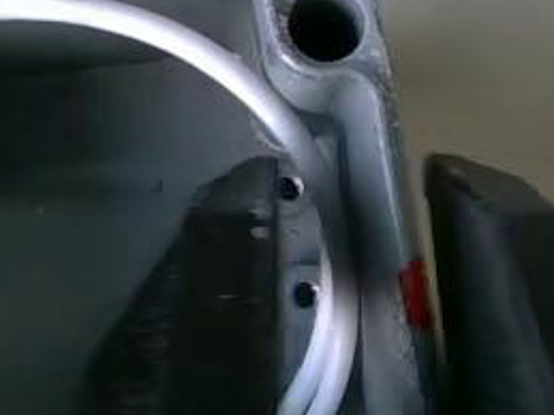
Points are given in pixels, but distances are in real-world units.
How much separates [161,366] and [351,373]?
0.04 meters

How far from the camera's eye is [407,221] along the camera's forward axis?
8.2cm

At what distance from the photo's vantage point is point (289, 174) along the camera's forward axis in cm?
9.7

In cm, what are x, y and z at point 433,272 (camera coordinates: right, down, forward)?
(1.6, 0.7, 8.8)

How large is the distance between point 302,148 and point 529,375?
1.36 inches

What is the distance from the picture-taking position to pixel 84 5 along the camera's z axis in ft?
0.28

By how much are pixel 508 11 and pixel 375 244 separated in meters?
0.05

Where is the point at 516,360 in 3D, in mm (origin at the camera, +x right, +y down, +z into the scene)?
(19, 12, 69)

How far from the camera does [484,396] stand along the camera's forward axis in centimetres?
7.6

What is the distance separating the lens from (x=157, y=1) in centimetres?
9.3

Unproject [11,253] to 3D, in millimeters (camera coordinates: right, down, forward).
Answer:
(-34, 6, 109)

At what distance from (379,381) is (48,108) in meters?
0.05

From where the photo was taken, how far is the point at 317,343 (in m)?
0.09

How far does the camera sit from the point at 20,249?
10.9cm

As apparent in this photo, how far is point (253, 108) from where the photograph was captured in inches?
3.58

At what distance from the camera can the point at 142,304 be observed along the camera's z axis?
0.07 metres
